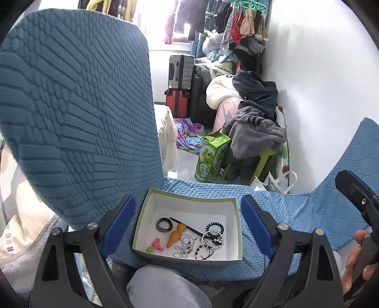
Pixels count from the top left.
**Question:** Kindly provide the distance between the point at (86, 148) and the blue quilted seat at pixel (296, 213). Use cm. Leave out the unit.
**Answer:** 69.7

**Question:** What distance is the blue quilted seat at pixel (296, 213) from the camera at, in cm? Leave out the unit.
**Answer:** 44.7

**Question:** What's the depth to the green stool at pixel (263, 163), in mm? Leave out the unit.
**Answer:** 803

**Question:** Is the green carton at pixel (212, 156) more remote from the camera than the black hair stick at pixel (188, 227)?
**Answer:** Yes

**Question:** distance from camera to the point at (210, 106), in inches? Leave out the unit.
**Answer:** 50.2

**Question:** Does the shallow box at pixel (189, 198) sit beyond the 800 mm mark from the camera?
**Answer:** No

